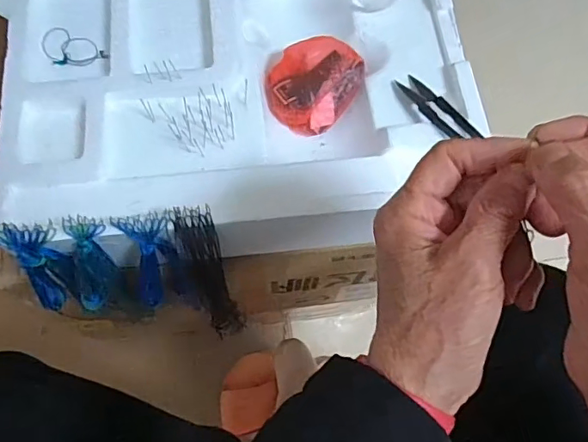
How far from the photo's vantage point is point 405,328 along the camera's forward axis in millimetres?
227

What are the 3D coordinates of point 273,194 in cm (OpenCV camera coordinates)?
(-1.6, -2.0, 41.2)

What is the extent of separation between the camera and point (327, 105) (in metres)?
0.46

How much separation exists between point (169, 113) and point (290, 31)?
0.15 m

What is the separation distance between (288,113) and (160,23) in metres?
0.15

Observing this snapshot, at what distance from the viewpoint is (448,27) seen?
0.48 meters

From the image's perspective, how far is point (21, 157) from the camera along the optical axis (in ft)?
1.39

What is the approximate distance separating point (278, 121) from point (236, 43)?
0.257 feet

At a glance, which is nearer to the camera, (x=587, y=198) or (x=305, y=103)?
(x=587, y=198)

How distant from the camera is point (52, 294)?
43.8cm

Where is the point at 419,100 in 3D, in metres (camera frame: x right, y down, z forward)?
(0.106, -0.102, 0.446)

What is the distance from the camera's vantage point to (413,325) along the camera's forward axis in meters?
0.23

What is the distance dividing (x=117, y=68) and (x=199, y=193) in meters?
0.14

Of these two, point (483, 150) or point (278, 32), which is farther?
point (278, 32)

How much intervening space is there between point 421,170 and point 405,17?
0.29 metres

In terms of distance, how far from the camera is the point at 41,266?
1.338 ft

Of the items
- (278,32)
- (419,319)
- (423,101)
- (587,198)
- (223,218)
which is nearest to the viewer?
(587,198)

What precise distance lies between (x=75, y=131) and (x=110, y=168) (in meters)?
0.05

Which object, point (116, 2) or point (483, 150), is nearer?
point (483, 150)

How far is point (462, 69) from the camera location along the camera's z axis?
453mm

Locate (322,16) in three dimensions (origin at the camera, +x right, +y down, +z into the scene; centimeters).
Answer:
(2.8, -19.7, 50.9)

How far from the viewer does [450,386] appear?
0.23 meters

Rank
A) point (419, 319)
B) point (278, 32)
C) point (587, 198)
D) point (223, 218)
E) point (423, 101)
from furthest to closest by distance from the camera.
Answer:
1. point (278, 32)
2. point (423, 101)
3. point (223, 218)
4. point (419, 319)
5. point (587, 198)
